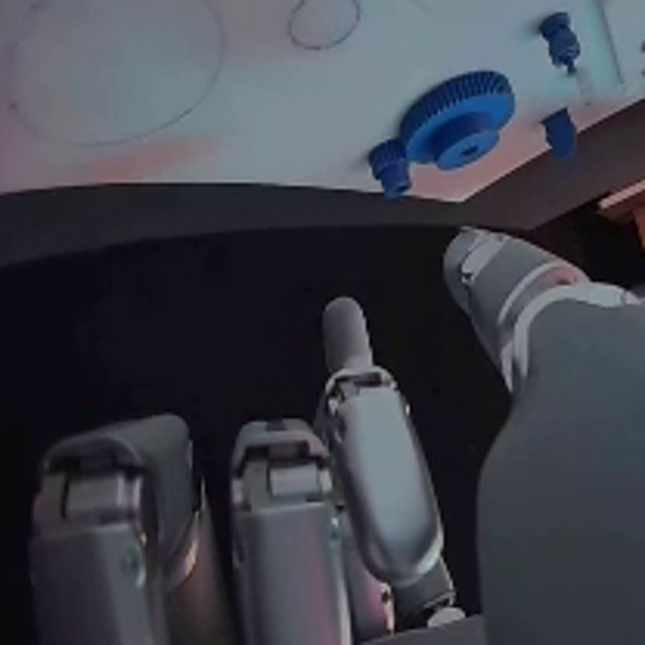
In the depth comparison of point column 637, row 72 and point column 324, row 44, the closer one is point column 324, row 44.
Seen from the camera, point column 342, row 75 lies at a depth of 15.7 cm.
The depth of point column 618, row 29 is 14.0 cm.
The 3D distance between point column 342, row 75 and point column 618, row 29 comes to 12.4 cm.
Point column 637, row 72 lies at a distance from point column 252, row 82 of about 20.9 cm.
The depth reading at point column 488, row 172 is 31.3 cm.
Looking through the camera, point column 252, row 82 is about 14.4 cm away.
